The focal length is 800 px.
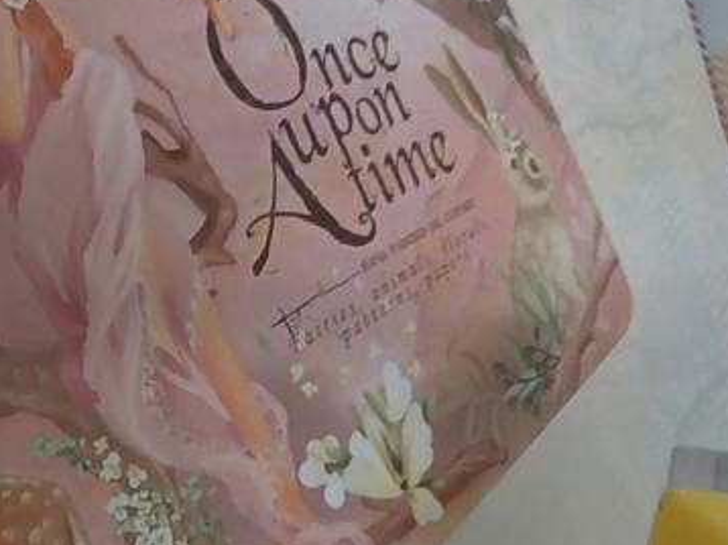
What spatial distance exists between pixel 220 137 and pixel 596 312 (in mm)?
126

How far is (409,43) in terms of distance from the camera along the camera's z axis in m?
0.192

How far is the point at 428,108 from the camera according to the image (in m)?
0.192

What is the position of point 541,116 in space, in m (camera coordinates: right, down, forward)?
(0.050, -0.044, 0.226)

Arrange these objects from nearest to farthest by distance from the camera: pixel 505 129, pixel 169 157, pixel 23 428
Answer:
1. pixel 23 428
2. pixel 169 157
3. pixel 505 129

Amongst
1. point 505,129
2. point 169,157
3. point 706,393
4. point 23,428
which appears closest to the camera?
point 23,428

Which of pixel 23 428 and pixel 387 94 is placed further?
pixel 387 94

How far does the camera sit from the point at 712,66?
69.3 cm

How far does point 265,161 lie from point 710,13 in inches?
25.75

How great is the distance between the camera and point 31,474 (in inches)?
4.35

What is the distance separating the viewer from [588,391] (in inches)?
15.38

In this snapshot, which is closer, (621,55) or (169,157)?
(169,157)

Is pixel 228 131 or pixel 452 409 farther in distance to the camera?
pixel 452 409

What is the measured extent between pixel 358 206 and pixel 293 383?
0.139 feet

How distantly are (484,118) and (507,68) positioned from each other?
2.2 cm

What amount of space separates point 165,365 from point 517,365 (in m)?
0.096

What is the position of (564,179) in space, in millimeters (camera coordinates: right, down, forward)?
(56, -26, 228)

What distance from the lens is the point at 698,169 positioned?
1.856 ft

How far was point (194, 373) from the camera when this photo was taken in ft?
0.437

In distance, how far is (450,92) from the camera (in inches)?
7.82

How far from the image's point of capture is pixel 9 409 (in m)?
0.110

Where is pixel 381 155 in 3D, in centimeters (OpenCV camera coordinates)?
(0.4, -2.6, 17.7)

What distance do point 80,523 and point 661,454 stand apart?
0.376 metres
